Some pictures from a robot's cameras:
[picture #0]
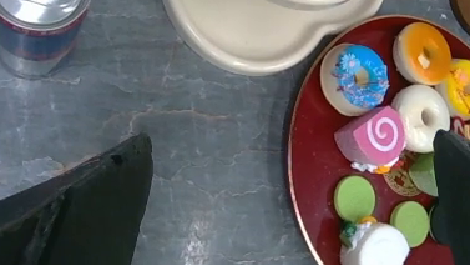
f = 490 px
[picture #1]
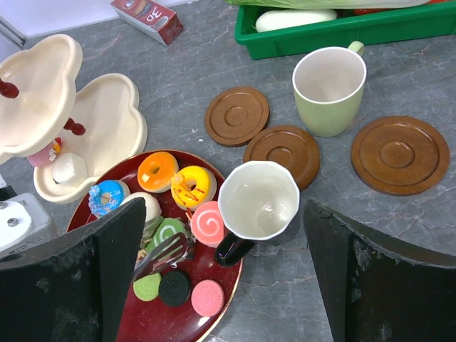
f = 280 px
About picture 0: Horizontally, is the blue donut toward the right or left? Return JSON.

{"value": "right"}

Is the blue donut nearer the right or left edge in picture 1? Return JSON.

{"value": "left"}

